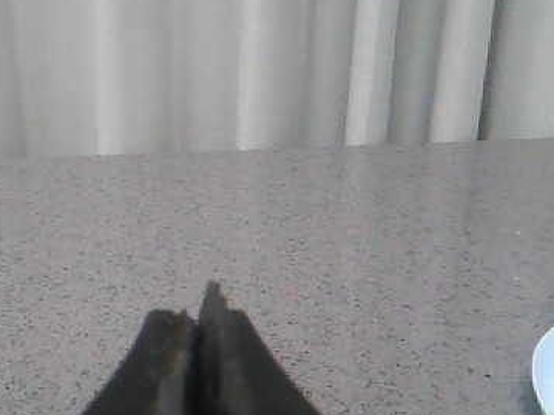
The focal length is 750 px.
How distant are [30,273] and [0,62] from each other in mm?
265

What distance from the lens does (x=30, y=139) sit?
2.324 feet

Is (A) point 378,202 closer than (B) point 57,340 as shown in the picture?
No

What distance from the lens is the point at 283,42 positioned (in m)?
0.701

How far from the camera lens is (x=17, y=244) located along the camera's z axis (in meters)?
0.529

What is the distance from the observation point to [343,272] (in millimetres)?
513

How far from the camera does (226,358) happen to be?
100mm

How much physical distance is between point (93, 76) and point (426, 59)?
321mm

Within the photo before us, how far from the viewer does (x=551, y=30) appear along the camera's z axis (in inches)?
29.81

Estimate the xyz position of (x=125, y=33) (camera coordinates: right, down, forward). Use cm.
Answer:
(-13.5, -15.6, 66.4)

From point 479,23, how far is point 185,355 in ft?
2.255

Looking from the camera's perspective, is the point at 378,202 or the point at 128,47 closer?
the point at 378,202

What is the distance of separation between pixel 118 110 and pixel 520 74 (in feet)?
1.310

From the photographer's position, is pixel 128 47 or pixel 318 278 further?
pixel 128 47

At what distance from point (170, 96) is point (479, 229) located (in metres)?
0.305

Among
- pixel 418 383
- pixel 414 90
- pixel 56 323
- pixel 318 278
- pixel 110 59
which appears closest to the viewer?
pixel 418 383

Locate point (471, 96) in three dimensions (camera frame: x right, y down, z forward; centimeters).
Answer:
(18.9, -10.9, 76.4)

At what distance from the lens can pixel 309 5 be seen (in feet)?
2.316

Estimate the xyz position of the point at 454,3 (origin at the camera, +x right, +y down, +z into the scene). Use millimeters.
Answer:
(164, -190, 724)

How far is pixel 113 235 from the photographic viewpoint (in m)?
0.549

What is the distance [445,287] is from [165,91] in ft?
1.104

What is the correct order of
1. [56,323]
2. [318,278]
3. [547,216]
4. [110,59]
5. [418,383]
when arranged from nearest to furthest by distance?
1. [418,383]
2. [56,323]
3. [318,278]
4. [547,216]
5. [110,59]

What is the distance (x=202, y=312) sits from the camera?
0.128 metres
